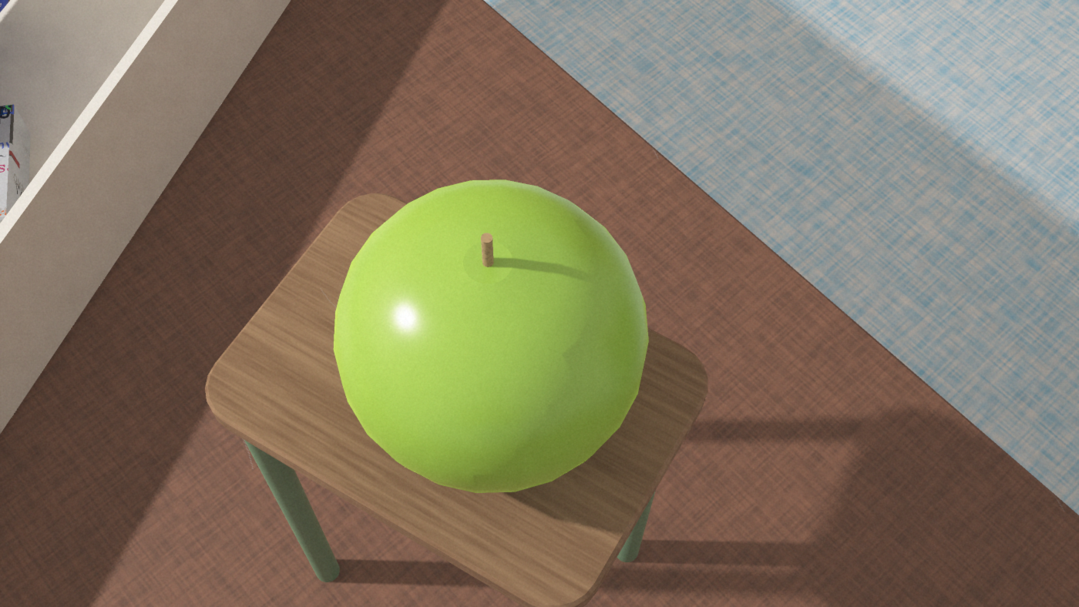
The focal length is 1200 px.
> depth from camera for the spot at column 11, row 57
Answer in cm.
It's roughly 58.8cm from the lens.
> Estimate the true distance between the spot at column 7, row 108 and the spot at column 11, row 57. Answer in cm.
~5.7cm
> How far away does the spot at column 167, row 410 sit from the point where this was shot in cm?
Somewhere near 50.4cm.
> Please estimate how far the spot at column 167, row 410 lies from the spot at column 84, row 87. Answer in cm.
Roughly 17.9cm in a straight line.
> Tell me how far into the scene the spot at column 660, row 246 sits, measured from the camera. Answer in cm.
Approximately 54.5cm.
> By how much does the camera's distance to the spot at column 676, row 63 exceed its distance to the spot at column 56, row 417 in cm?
My estimate is 114.1cm.
